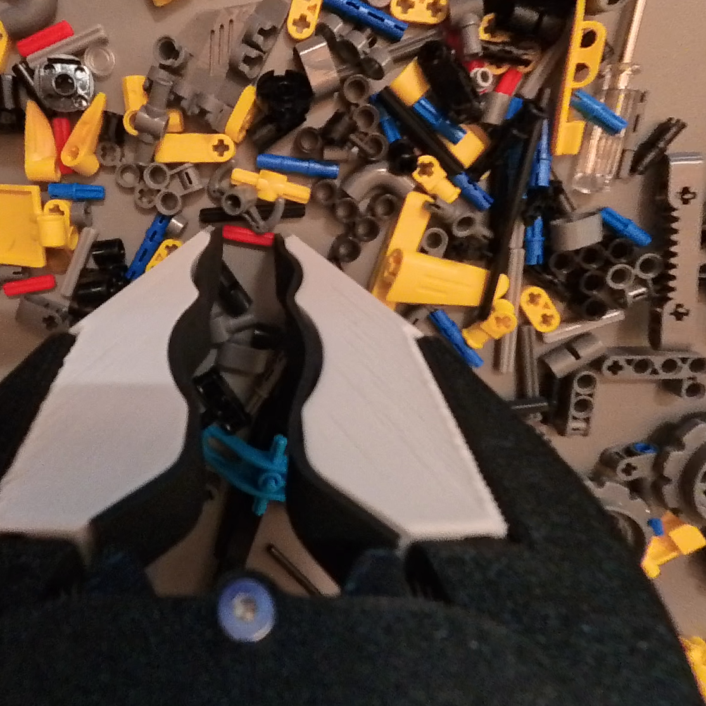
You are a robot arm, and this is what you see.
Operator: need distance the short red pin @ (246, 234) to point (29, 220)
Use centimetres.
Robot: Approx. 6.4 centimetres.
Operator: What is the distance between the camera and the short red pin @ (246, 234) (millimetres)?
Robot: Approx. 144 millimetres.
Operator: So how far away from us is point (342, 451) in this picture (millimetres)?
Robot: Approx. 77 millimetres.
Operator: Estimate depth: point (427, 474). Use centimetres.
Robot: Approx. 7.6 centimetres.
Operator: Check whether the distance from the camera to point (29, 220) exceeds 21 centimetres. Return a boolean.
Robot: False
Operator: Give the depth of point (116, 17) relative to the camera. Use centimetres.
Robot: Approx. 12.1 centimetres.
